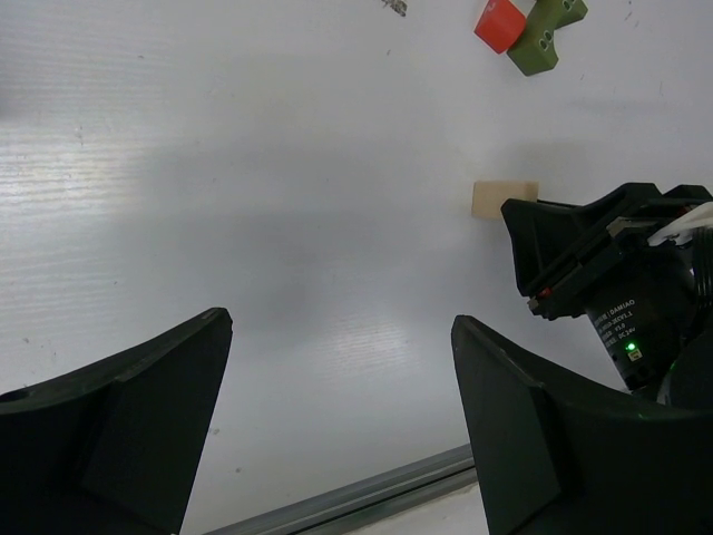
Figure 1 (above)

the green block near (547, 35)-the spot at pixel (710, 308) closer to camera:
spot at pixel (710, 308)
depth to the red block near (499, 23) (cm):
33.9
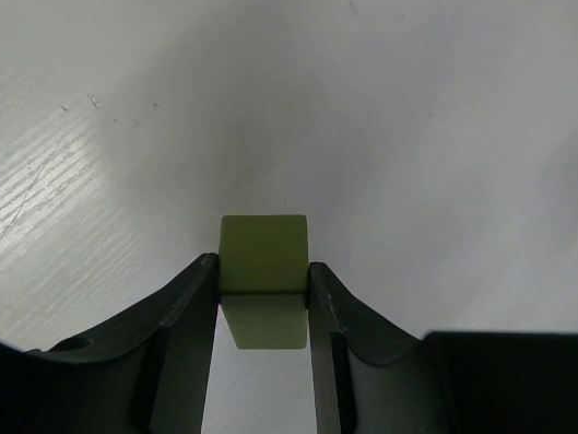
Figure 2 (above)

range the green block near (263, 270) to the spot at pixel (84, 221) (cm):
8.5
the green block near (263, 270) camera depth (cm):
13.9
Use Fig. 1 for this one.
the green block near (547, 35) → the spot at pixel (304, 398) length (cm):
34.5
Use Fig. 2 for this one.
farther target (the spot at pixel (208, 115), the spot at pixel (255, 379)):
spot at pixel (255, 379)
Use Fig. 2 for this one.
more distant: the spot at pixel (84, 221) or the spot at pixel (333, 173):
spot at pixel (333, 173)
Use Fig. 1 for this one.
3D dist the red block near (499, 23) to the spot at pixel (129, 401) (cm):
36.9
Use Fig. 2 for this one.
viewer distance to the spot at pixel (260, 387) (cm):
22.3
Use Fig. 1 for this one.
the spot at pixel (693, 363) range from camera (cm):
15.7
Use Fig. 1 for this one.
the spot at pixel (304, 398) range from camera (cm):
34.3
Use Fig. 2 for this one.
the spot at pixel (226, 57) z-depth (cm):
17.3
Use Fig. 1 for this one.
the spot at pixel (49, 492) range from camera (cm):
6.5
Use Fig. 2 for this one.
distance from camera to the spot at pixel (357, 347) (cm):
7.3
